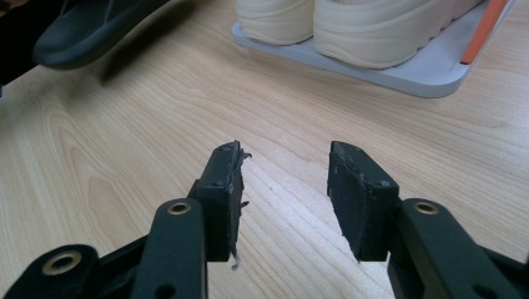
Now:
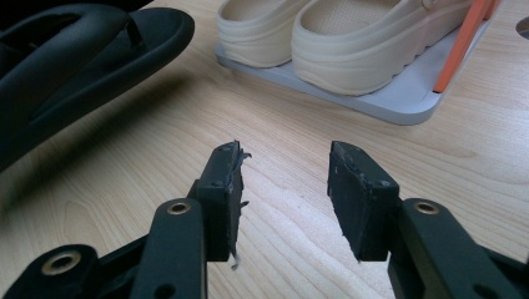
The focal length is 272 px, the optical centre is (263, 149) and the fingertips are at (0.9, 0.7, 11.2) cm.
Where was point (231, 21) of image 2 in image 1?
out of view
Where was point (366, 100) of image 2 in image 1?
[390, 73]
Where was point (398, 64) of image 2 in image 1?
[423, 36]
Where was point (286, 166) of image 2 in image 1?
[308, 139]
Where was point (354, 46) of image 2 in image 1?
[380, 15]
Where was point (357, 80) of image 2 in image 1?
[381, 52]
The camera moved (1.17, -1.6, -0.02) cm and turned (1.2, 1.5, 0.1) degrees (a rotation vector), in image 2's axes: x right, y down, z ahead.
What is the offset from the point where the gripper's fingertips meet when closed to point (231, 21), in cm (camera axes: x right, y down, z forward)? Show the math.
In image 1: out of view, so can't triangulate
Depth ≈ 24.2 cm
Right of the camera = (x − centre x) × depth ÷ focal length = (231 − 263) × 24.2 ÷ 272 = -2.8 cm
Down from the camera = (y − centre y) × depth ÷ focal length = (21 − 149) × 24.2 ÷ 272 = -11.4 cm
Offset = (right, down, depth) − fingertips = (-2.8, -11.4, 24.2) − (0.9, 0.7, 11.2) = (-3.7, -12.1, 13.0) cm
Between the fingers? no
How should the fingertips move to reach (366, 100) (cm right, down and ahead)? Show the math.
In image 1: (390, 73)
Lens distortion: small
Corrected for the turn = (390, 73) rotated by (-1.2, -1.5, -0.1) degrees = (381, 80)
Shift in y = 80 − 100 = -20 px
Pixels from centre = 80 − 149 = -69 px
Depth = (focal length × move down − pixels from centre × move ahead) ÷ shift = (272 × (-1.6) − (-69) × (-0.02)) ÷ (-20) = (-435.2 − 1.38) ÷ (-20) = -436.58 ÷ (-20) = 21.8 cm
Right of the camera = (x − centre x) × depth ÷ focal length = (366 − 263) × 21.8 ÷ 272 = 8.3 cm
Down from the camera = (y − centre y) × depth ÷ focal length = (100 − 149) × 21.8 ÷ 272 = -3.9 cm
Offset = (right, down, depth) − fingertips = (8.3, -3.9, 21.8) − (0.9, 0.7, 11.2) = (7.4, -4.6, 10.6) cm
Between the fingers? no
